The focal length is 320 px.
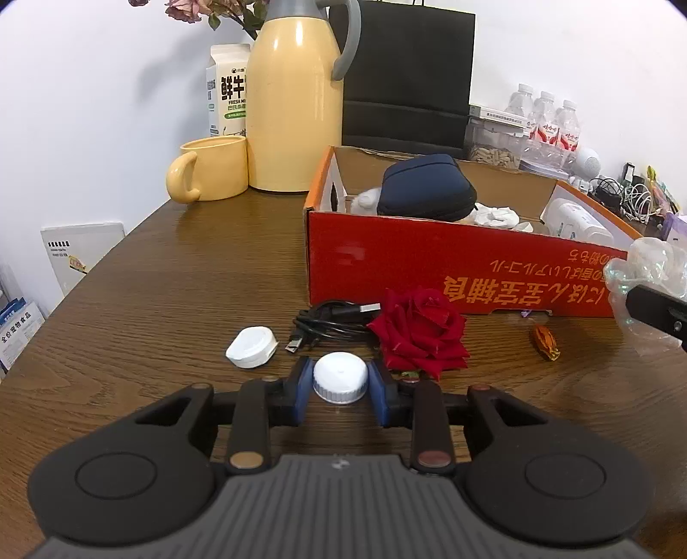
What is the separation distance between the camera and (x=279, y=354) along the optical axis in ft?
0.61

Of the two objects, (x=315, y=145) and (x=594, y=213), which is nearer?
(x=594, y=213)

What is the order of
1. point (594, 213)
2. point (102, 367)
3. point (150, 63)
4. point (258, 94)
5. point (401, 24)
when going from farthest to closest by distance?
point (150, 63) → point (401, 24) → point (258, 94) → point (594, 213) → point (102, 367)

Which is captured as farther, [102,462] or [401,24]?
[401,24]

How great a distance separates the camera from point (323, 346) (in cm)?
19.1

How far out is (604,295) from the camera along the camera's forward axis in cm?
20.5

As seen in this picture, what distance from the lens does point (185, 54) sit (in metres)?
0.50

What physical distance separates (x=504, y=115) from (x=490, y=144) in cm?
7.0

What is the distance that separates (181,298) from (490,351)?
22.6 cm

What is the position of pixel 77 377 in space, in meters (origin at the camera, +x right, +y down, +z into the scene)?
(-0.172, 0.058, 0.149)

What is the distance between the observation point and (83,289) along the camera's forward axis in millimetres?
228

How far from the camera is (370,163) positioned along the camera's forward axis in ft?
1.23

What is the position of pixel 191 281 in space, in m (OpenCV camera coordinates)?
(-0.124, -0.005, 0.244)

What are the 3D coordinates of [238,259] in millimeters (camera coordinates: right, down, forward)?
(-91, -24, 274)

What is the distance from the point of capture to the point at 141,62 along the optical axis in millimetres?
494

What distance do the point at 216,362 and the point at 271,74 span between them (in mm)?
352

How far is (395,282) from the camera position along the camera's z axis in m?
0.20

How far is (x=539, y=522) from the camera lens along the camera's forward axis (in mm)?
36

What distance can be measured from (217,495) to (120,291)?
0.25m

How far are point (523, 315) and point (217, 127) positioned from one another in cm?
49.7

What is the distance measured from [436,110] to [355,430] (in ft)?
1.73

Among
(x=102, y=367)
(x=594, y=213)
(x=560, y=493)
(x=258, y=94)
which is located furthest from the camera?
(x=258, y=94)

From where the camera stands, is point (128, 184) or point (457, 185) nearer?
point (457, 185)
